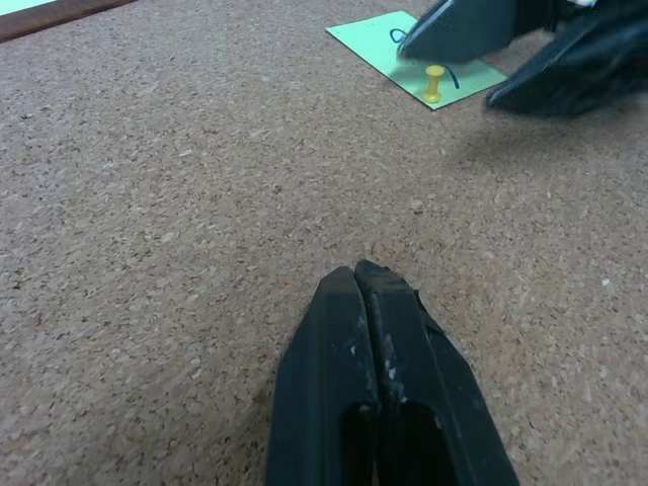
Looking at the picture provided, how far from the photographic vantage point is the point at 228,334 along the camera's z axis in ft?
0.31

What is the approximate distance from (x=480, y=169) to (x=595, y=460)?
91mm

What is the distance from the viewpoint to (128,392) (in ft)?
0.28

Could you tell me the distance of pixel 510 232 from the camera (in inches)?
4.80

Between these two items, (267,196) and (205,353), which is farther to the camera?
(267,196)

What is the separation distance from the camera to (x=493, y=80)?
0.18m

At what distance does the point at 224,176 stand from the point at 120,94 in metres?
0.06

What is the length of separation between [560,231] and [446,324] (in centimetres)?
5.5

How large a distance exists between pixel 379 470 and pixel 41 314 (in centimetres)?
8.5

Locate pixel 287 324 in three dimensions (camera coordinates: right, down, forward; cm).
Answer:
(-0.9, 1.9, 9.7)

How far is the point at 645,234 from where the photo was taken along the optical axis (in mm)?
126

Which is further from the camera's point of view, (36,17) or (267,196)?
(36,17)

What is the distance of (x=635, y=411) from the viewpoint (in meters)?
0.09

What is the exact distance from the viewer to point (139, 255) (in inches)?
4.18

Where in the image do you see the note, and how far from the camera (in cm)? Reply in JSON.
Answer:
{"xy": [381, 41], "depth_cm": 19.1}

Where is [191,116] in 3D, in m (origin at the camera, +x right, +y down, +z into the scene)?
(-0.048, -0.047, 0.144)

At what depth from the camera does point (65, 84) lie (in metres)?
0.15
